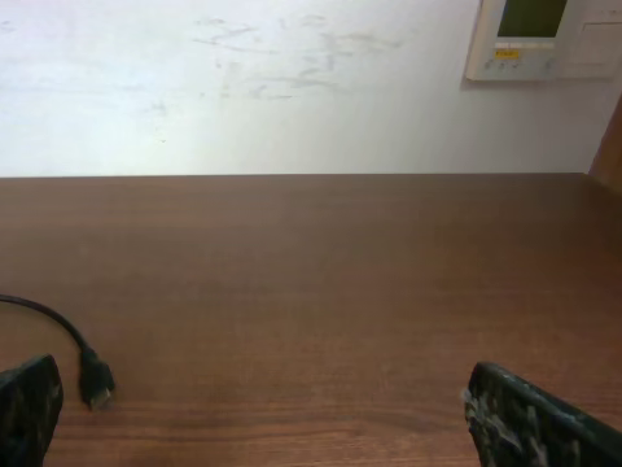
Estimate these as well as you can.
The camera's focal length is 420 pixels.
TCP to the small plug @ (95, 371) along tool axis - 0.154 meters.
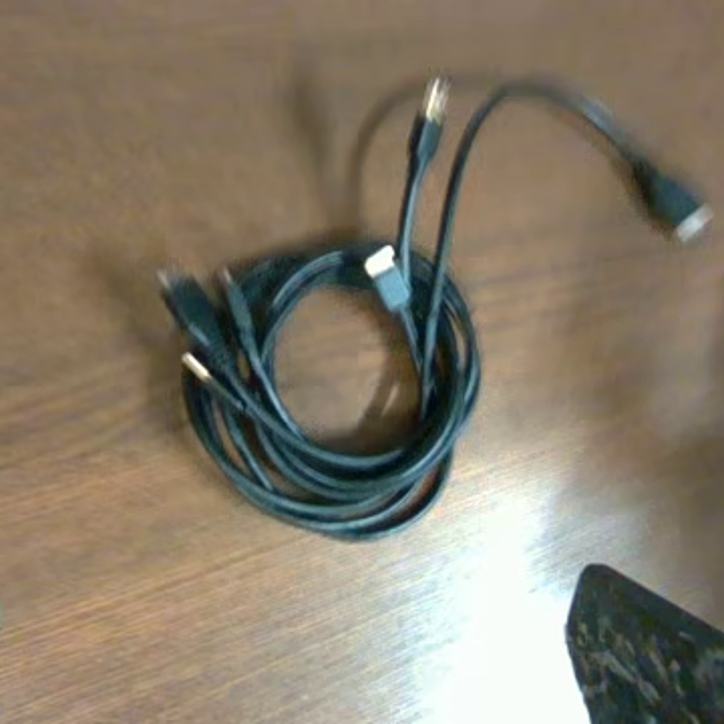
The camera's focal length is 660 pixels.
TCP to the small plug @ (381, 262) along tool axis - 0.212 meters.
